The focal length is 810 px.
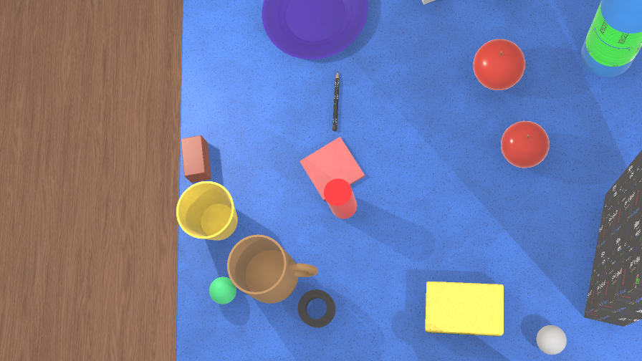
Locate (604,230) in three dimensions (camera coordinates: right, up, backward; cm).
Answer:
(38.9, -6.8, -111.2)

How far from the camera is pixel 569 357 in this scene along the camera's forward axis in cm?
111.7

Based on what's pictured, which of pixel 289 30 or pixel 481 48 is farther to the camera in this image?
pixel 289 30

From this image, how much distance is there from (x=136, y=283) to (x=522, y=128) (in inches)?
43.84

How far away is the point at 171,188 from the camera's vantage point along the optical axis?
198.3cm

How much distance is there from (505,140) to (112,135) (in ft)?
3.889

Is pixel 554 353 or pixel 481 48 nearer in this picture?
pixel 554 353

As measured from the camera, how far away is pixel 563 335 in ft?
3.591

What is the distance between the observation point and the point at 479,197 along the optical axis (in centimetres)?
119.3

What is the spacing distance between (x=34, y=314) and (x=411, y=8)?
3.986 ft

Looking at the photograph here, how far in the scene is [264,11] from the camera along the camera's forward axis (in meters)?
1.304

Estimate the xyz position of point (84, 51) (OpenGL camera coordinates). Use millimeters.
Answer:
(-618, 337, -2117)

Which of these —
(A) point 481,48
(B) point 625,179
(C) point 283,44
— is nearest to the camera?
(B) point 625,179

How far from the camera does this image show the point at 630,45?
1.109 meters

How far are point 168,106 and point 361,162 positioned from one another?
0.941 metres

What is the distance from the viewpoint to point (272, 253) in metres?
1.208

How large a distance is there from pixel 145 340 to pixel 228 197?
844 mm

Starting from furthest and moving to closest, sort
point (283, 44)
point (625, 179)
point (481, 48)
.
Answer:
point (283, 44) → point (481, 48) → point (625, 179)

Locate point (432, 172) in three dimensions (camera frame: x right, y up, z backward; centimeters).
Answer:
(16.7, 1.2, -121.3)

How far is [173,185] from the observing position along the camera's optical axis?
198.4cm

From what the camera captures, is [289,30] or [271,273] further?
[289,30]

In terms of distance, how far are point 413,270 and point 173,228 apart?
3.016ft

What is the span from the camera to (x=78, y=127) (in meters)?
2.061
